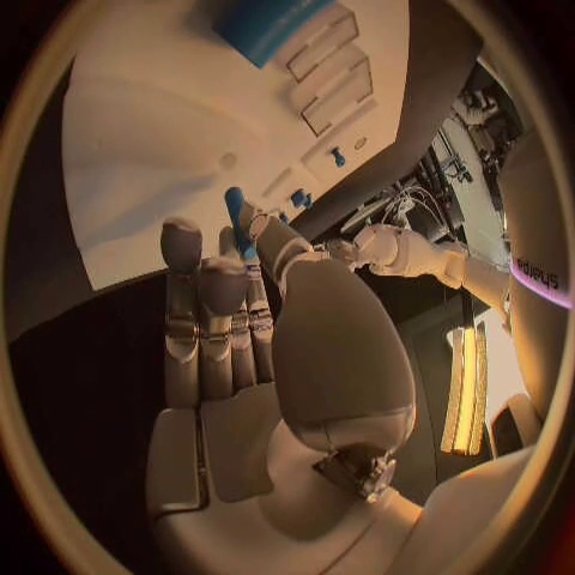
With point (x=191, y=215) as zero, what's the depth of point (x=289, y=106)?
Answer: Approximately -5.8 centimetres.
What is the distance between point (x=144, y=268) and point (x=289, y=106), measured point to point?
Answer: Estimated: 24.6 centimetres.
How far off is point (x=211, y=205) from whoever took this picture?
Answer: 17.4 centimetres or so.
